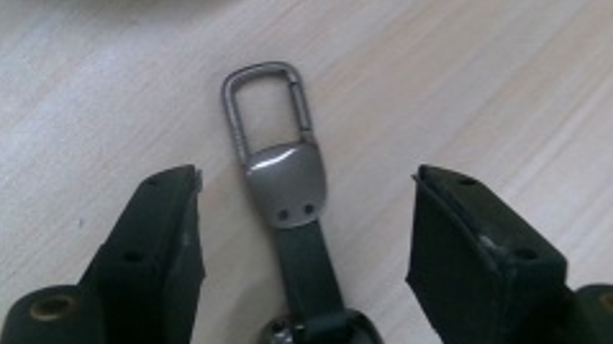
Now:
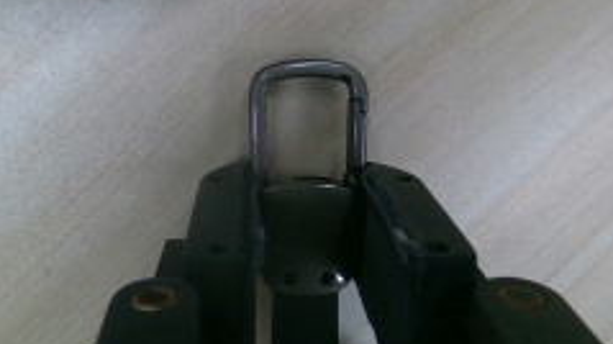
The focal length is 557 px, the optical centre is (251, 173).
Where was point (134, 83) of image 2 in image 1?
[153, 80]
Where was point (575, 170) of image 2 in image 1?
[474, 149]
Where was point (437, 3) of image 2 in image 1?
[364, 29]
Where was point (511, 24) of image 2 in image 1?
[417, 44]
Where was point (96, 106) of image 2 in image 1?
[125, 96]
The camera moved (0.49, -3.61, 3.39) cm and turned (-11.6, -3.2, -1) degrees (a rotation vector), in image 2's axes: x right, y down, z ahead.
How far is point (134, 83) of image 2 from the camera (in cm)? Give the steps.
Match in image 1: (153, 80)
Lens distortion: small
Without the rotation = (153, 80) rotated by (11.6, 3.2, 1) degrees = (183, -42)
Shift in y = -42 − 83 = -125 px
Pixels from centre = -42 − 173 = -215 px
Depth = (focal length × move down − pixels from centre × move ahead) / shift = (557 × (-3.61) − (-215) × 3.39) / (-125) = (-2010.77 − (-728.85)) / (-125) = -1281.92 / (-125) = 10.3 cm
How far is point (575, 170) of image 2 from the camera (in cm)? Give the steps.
Match in image 1: (474, 149)
Lens distortion: small
Without the rotation = (474, 149) rotated by (11.6, 3.2, 1) degrees = (520, 36)
Shift in y = 36 − 170 = -134 px
Pixels from centre = 36 − 173 = -137 px
Depth = (focal length × move down − pixels from centre × move ahead) / shift = (557 × (-3.61) − (-137) × 3.39) / (-134) = (-2010.77 − (-464.43)) / (-134) = -1546.34 / (-134) = 11.5 cm
